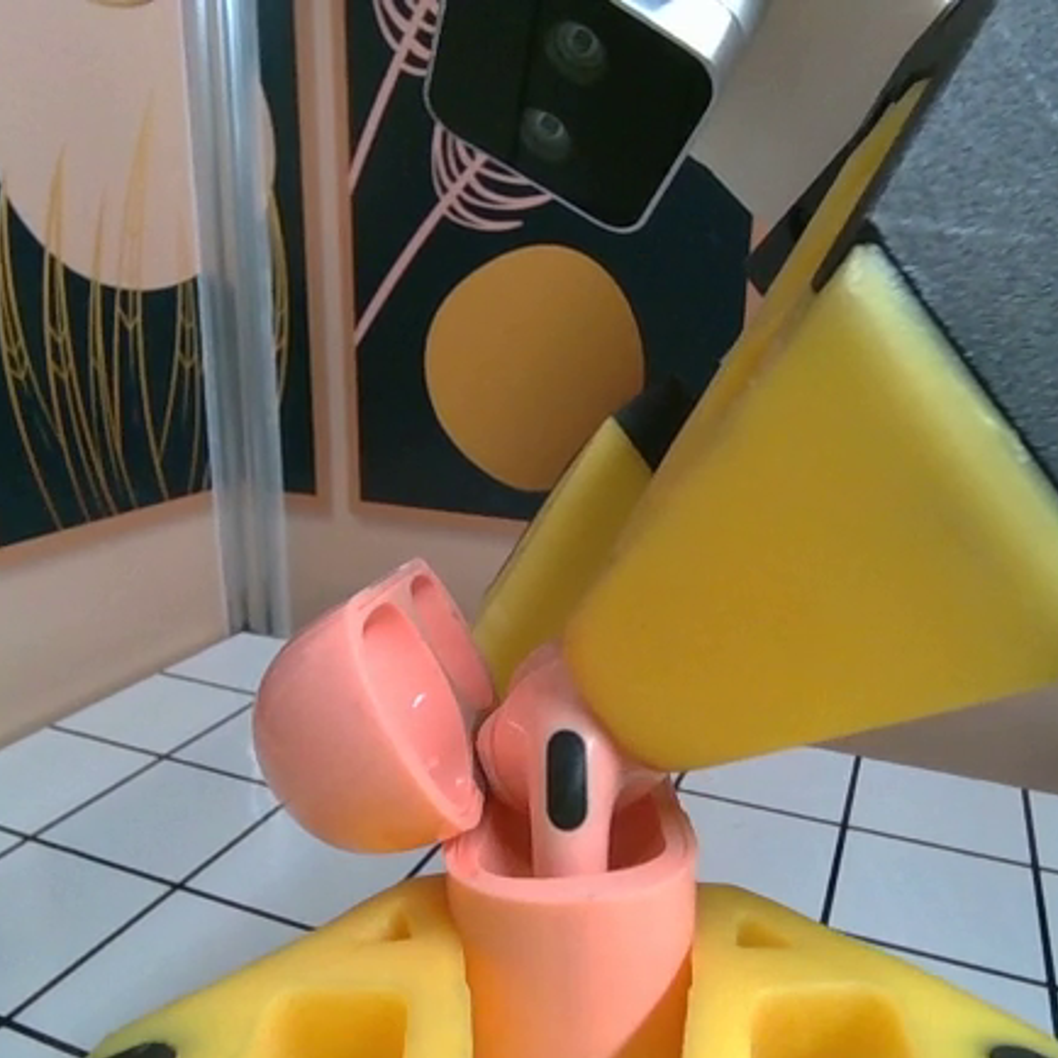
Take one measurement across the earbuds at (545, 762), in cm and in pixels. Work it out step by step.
Physical size ≈ 1.5 cm
Edges: (497, 705), (609, 838)
Apparent size = √((609 − 497)² + (838 − 705)²) = 174 px
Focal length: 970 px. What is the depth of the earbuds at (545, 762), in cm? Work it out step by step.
Distance from the camera = focal length × physical size / apparent size = 970 × 1.5 / 174 = 8.4 cm
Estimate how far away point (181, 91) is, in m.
0.717
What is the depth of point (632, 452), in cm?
16.0
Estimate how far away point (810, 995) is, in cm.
7.0
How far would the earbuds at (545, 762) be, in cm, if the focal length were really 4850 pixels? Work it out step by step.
Distance from the camera = focal length × physical size / apparent size = 4850 × 1.5 / 174 = 41.8 cm
